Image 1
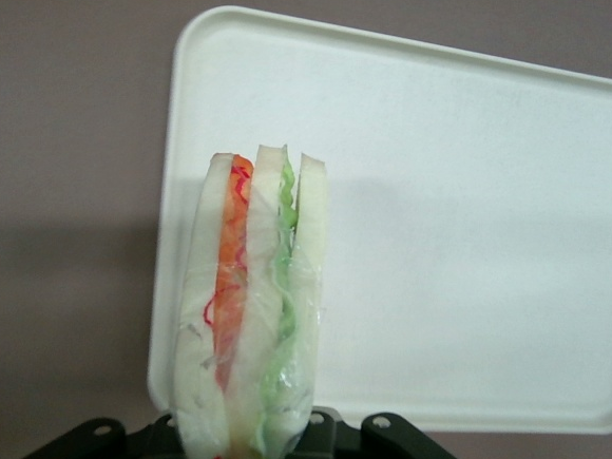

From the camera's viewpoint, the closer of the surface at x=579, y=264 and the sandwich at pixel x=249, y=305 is the sandwich at pixel x=249, y=305.
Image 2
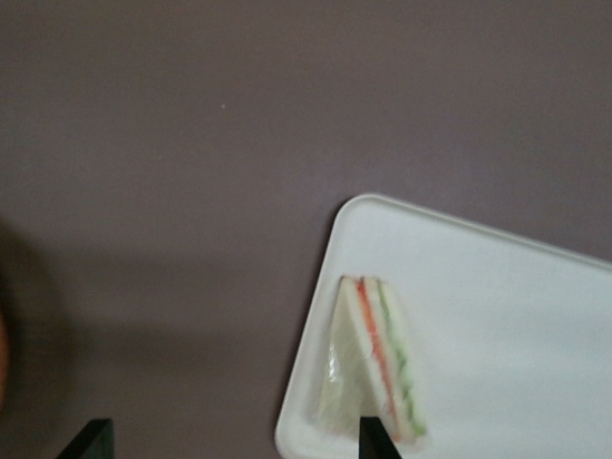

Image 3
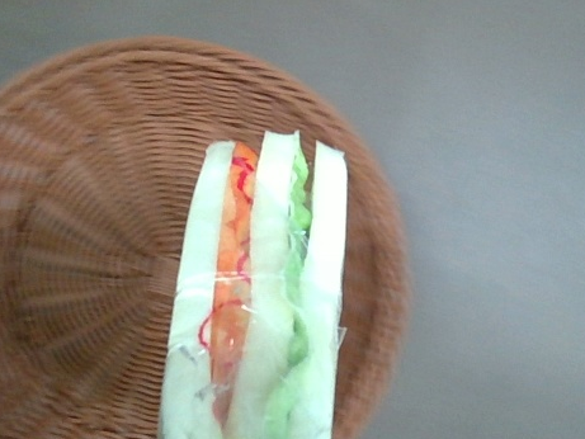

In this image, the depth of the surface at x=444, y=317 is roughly three hundred fifty millimetres.
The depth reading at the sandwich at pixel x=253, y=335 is one hundred four millimetres.
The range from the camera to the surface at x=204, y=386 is one hundred two millimetres.
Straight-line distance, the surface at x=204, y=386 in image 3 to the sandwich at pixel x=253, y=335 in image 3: fourteen millimetres.
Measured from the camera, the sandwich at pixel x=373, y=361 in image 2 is four hundred nine millimetres away.
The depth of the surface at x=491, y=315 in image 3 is three hundred fifty-one millimetres.
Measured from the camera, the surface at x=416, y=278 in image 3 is three hundred forty-nine millimetres away.
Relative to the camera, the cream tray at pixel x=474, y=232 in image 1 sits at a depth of two hundred ninety-four millimetres.
